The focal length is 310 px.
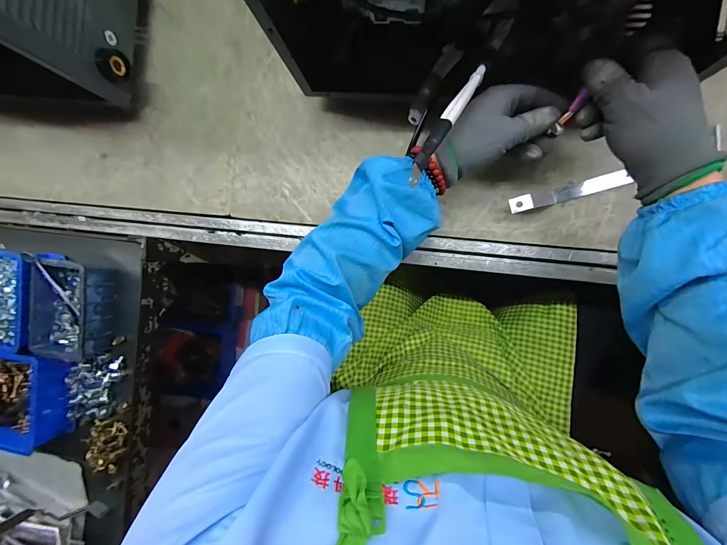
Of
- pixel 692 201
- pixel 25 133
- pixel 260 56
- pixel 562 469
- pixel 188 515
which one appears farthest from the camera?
pixel 25 133

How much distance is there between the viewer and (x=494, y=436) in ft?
0.76

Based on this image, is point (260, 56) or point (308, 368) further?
point (260, 56)

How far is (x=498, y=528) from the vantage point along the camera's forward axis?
183 millimetres

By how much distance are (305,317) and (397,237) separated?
0.12 metres

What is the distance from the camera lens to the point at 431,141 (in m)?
0.27

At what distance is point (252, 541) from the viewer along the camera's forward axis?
0.15m

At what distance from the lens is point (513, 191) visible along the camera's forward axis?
0.40 metres

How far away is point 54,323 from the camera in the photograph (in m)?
0.48

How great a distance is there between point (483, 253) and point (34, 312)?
65.8 centimetres

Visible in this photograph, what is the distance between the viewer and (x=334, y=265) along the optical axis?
0.30 m

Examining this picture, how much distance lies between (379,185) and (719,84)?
0.44 meters

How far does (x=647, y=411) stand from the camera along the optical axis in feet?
0.91

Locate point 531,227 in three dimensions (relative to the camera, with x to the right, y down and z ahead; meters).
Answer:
(0.222, -0.059, 0.404)

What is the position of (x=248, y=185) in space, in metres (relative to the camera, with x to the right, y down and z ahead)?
(-0.173, -0.131, 0.463)

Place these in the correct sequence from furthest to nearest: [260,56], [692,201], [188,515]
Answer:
1. [260,56]
2. [692,201]
3. [188,515]

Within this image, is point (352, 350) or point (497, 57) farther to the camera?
point (352, 350)

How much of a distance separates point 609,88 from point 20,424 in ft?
2.88

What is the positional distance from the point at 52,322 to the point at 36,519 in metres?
0.34

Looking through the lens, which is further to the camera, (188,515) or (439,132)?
(439,132)

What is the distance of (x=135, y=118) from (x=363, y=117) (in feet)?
1.19

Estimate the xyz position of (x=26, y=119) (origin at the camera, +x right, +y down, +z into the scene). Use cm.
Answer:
(-55.6, -25.3, 50.7)

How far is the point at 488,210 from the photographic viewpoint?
408mm
